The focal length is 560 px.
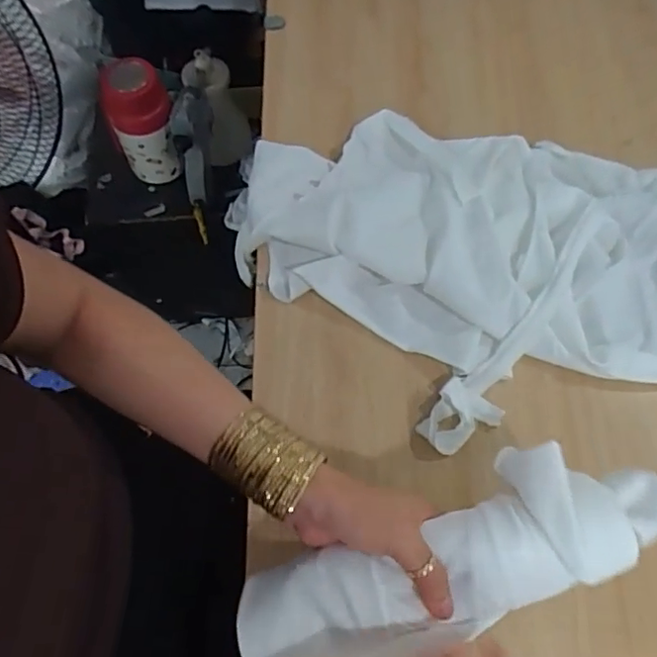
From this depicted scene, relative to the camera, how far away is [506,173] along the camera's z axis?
1.726 ft

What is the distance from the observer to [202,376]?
38.4 centimetres

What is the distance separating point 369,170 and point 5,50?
1.916 ft

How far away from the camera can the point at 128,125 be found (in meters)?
0.889

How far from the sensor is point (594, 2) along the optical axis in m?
0.661

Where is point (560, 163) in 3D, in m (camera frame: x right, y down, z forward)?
(0.234, -0.166, 0.569)

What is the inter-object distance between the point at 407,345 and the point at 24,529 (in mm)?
330

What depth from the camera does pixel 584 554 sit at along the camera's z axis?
1.101 feet

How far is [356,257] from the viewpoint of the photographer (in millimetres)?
526

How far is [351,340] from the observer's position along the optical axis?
0.511m

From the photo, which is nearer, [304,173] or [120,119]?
[304,173]

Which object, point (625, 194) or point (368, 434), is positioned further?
point (625, 194)

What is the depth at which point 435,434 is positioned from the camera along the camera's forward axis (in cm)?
47.5

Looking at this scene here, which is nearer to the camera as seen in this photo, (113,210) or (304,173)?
(304,173)

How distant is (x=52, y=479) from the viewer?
0.402 meters

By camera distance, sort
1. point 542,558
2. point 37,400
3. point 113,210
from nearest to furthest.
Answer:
point 542,558
point 37,400
point 113,210

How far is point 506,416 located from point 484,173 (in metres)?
0.227

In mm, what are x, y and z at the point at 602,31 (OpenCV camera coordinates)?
(313, -340, 646)

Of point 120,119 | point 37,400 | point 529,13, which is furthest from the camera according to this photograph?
point 120,119

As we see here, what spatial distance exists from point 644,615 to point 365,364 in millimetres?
288

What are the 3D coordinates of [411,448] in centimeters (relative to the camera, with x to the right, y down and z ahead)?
(7.0, 10.1, 47.6)

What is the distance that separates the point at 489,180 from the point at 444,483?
280 mm

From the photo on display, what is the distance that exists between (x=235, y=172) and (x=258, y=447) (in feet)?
2.431
